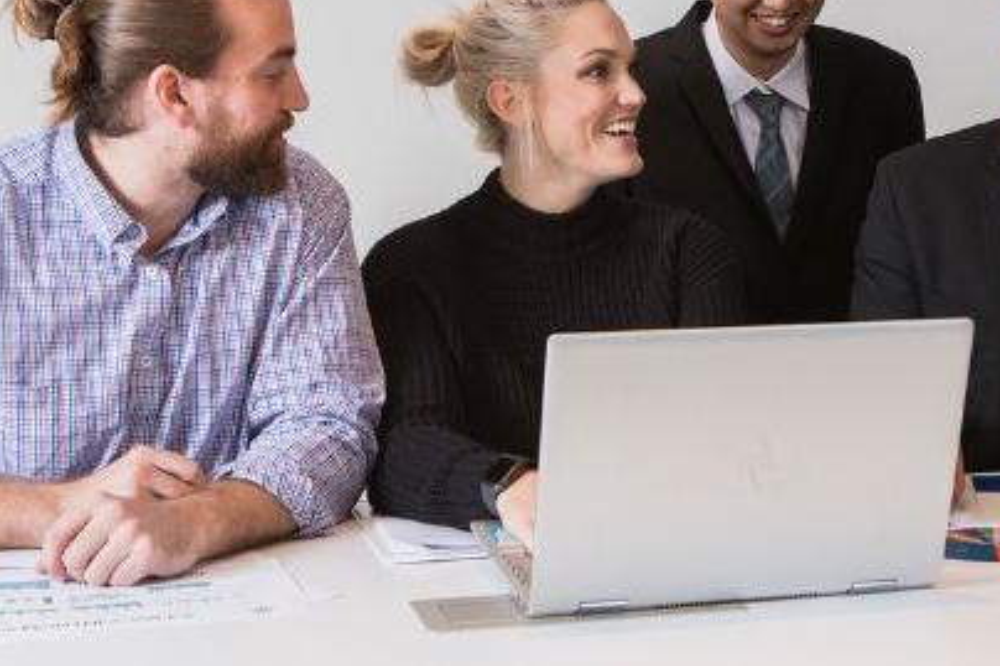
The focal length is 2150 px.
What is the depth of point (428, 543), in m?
2.48
